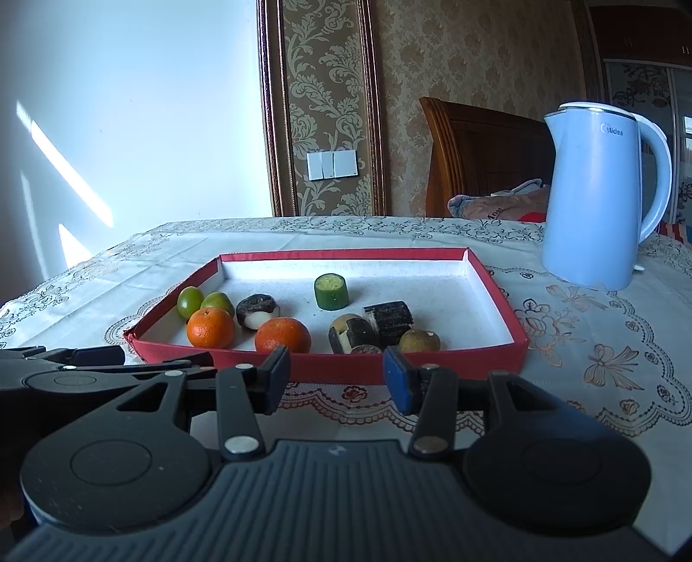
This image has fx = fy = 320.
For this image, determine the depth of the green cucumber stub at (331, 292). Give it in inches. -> approximately 12.1 inches
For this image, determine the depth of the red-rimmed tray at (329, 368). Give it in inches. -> approximately 8.3 inches
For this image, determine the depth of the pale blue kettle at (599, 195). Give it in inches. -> approximately 11.2 inches
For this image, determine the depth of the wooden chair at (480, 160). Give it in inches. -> approximately 47.9 inches
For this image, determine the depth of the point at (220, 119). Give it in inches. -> approximately 34.3 inches
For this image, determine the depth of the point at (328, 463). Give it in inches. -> approximately 2.0 inches
